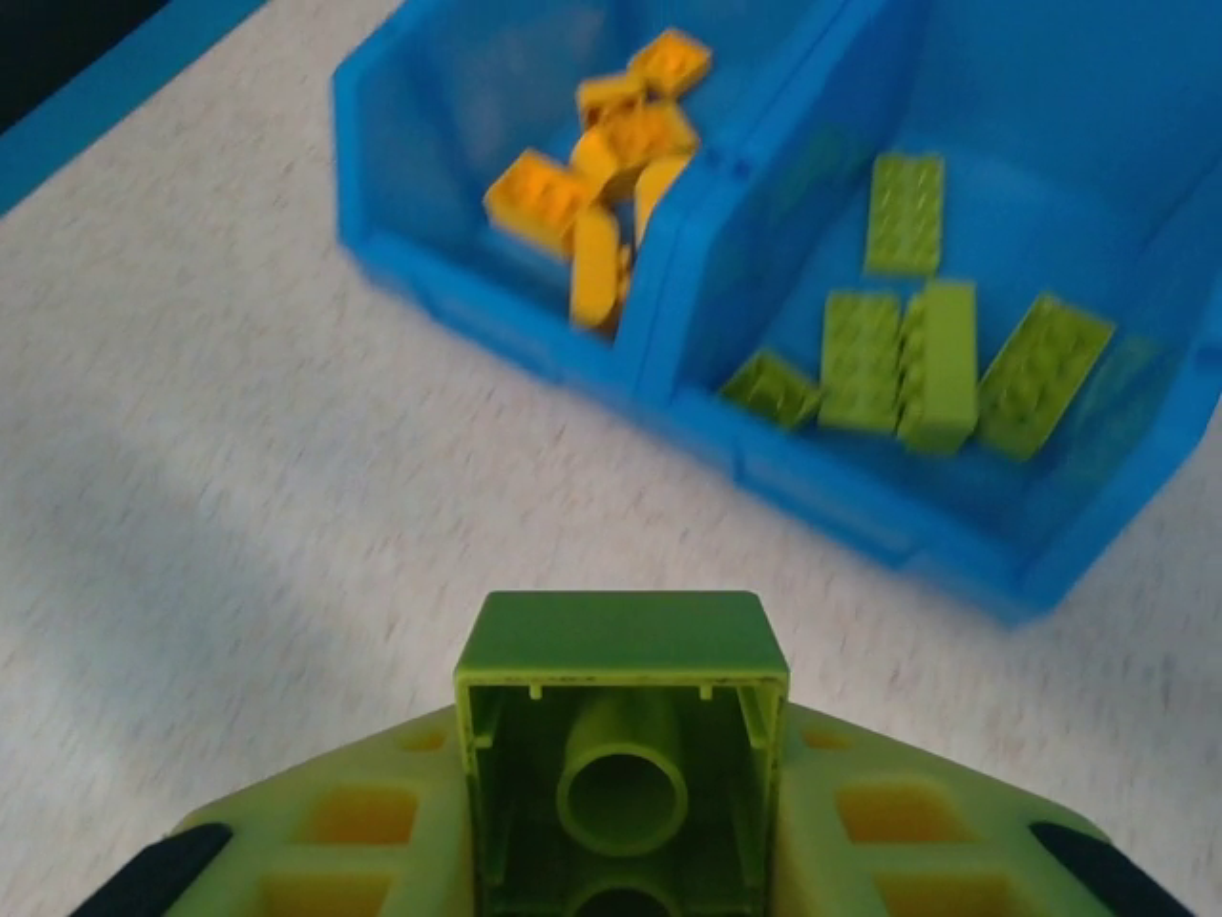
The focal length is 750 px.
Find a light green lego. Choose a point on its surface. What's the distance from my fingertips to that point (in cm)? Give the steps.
Where the fingertips would meet: at (625, 743), depth ≈ 9.3 cm
Light green lego: at (1051, 354), depth ≈ 29.5 cm
Forward = object depth - fingertip depth = 29.5 - 9.3 = 20.2 cm
Right of the fingertips ≈ 17.3 cm
Down from the fingertips ≈ -7.9 cm
Distance = √(forward² + right² + down²) = √(20.2² + 17.3² + (-7.9)²) = 27.7 cm
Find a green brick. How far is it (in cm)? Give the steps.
Pixel: (621, 711)
Edges: (463, 754), (779, 754)
Size in the image = 779 - 463 = 316 px
Real size ≈ 3.1 cm
Distance from the camera = focal length · real size / size in the image = 750 · 3.1 / 316 = 7.4 cm
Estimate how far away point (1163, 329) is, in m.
0.24
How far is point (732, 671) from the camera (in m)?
0.07
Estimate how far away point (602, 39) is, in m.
0.39
